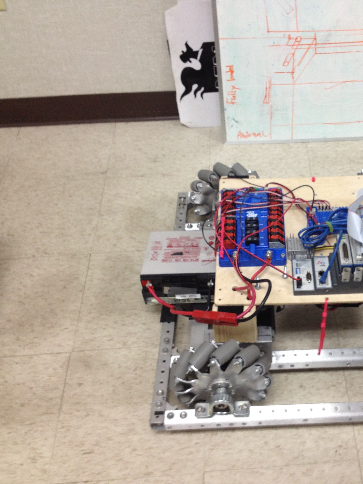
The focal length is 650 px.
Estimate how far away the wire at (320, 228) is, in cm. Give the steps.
Edges: (298, 236), (347, 212)
Physical size: about 11.5 cm
Size in pixels = sqrt((347 - 298)^2 + (236 - 212)^2) = 55 px
Distance = focal length * physical size / size in pixels = 650 * 11.5 / 55 = 135.9 cm
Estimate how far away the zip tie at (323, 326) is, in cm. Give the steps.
Edges: (326, 298), (320, 355)
Physical size: about 11.8 cm
Size in pixels = sqrt((326 - 320)^2 + (355 - 298)^2) = 57 px
Distance = focal length * physical size / size in pixels = 650 * 11.8 / 57 = 134.6 cm
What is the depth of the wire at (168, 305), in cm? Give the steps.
Edges: (143, 282), (191, 316)
Physical size: about 12.3 cm
Size in pixels = sqrt((191 - 143)^2 + (316 - 282)^2) = 59 px
Distance = focal length * physical size / size in pixels = 650 * 12.3 / 59 = 135.5 cm
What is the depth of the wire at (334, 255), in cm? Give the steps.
Edges: (342, 231), (321, 283)
Physical size: about 11.1 cm
Size in pixels = sqrt((342 - 321)^2 + (283 - 231)^2) = 56 px
Distance = focal length * physical size / size in pixels = 650 * 11.1 / 56 = 128.8 cm
